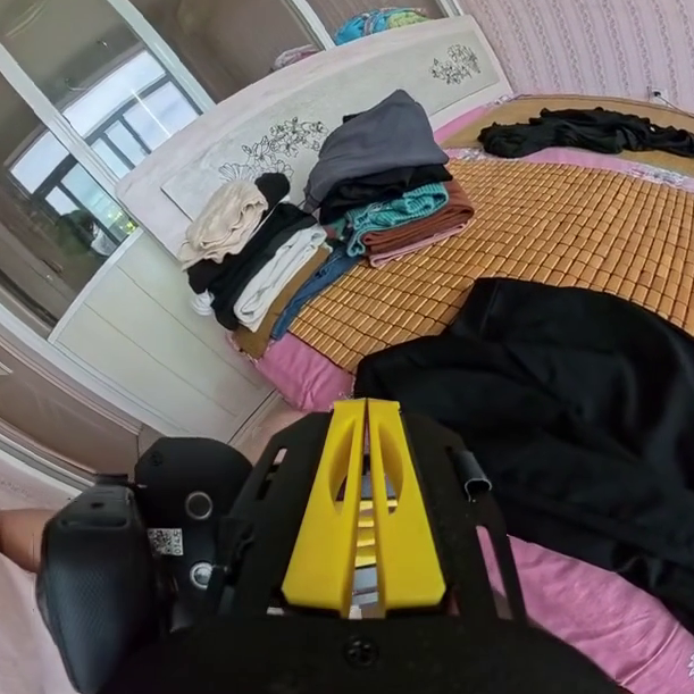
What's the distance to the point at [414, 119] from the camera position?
Approx. 53.8 centimetres

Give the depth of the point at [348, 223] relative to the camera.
Approx. 62.0 centimetres

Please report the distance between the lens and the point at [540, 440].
Approx. 25.4 centimetres

